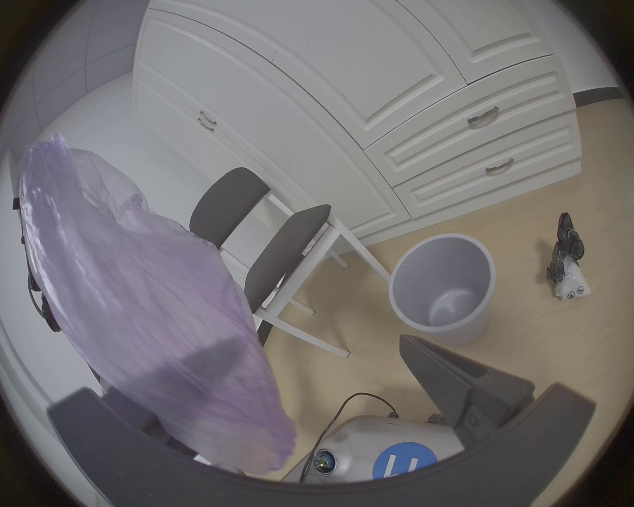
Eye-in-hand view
What depth would a depth sensor at the camera report for the point at (376, 247), in inches? Number only. -> 35.2
How much farther into the scene does the point at (288, 364) lie than the point at (267, 150), in inches? Number only. -> 5.8
Farther one, the point at (437, 208) or the point at (422, 231)? -> point at (422, 231)
